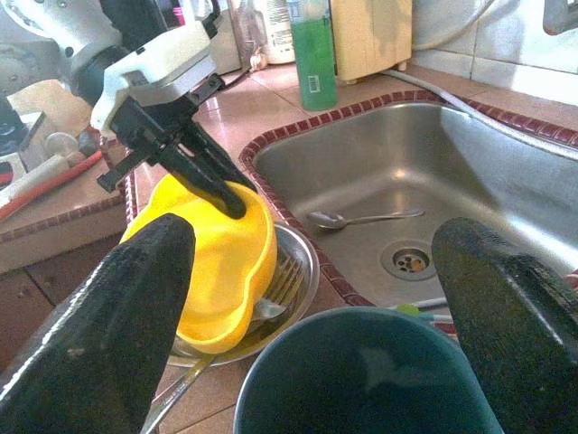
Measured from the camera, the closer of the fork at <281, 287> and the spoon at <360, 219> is the fork.
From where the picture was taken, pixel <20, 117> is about 89.1 centimeters away.
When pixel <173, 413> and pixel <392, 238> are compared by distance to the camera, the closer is pixel <173, 413>.
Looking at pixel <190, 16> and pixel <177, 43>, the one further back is pixel <190, 16>.
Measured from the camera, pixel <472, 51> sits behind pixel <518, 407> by 51.0 centimeters.
